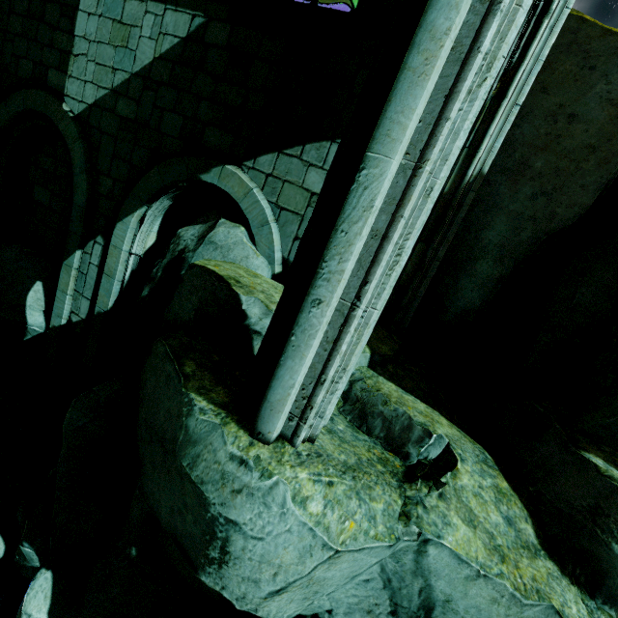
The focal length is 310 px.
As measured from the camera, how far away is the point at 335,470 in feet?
7.26

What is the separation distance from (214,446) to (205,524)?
20.3 inches

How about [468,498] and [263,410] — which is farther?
[468,498]

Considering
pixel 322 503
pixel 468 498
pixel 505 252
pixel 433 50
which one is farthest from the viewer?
pixel 505 252

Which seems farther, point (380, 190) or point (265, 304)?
point (265, 304)

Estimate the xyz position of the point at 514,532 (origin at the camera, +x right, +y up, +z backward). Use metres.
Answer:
(1.53, -1.67, -2.30)

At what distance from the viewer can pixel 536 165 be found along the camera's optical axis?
4.57 m

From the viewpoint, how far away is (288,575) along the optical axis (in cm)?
199

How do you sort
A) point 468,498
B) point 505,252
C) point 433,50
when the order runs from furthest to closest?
point 505,252 → point 468,498 → point 433,50

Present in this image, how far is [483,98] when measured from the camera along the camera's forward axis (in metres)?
2.10

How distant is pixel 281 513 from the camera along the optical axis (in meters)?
1.96

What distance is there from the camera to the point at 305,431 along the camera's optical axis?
87.5 inches

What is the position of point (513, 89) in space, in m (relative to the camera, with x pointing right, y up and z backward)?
(2.59, 2.78, -3.92)

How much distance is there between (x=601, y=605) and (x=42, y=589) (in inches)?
336

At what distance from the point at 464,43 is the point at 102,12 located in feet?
26.1

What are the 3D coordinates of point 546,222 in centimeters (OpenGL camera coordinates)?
(339, 124, -442)

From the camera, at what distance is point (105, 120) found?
6379mm

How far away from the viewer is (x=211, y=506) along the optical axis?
2.10 m

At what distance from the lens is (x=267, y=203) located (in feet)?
17.5

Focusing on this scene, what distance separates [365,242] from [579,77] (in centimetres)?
544

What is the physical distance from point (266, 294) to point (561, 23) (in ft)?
16.3

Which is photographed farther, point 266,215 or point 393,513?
point 266,215

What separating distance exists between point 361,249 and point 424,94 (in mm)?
873
